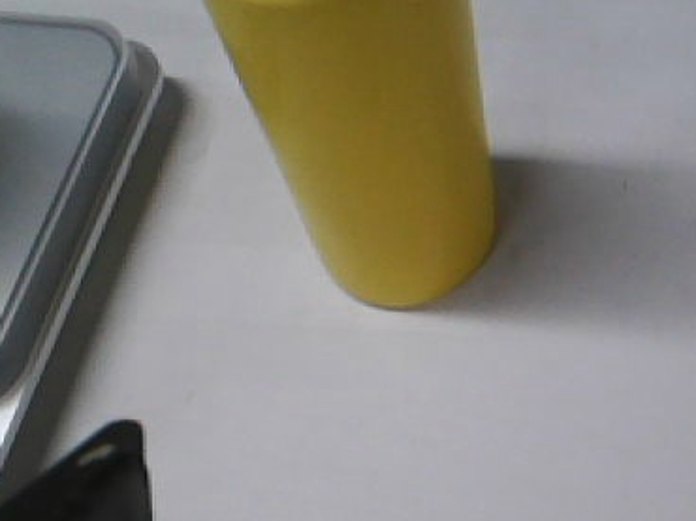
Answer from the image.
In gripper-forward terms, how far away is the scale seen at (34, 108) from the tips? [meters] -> Something like 0.219m.
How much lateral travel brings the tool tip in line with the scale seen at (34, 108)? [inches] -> 5.5in left.
